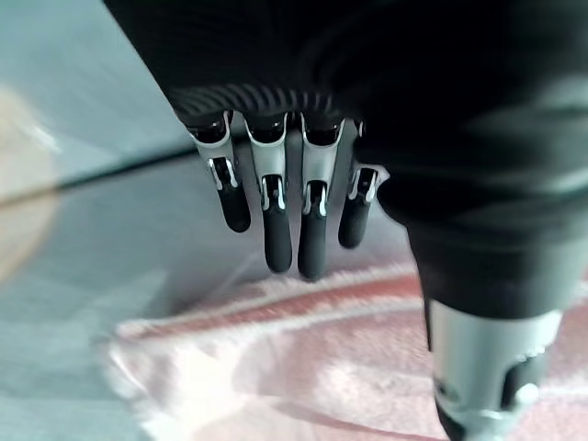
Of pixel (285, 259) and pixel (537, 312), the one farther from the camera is pixel (285, 259).
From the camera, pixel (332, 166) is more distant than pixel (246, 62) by 7.6 centimeters.
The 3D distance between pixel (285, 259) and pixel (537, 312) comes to 11.8 centimeters.
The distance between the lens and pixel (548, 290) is 6.2 centimeters.
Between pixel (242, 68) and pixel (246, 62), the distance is 0.2 centimeters.
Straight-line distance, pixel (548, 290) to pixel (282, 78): 7.5 centimeters.
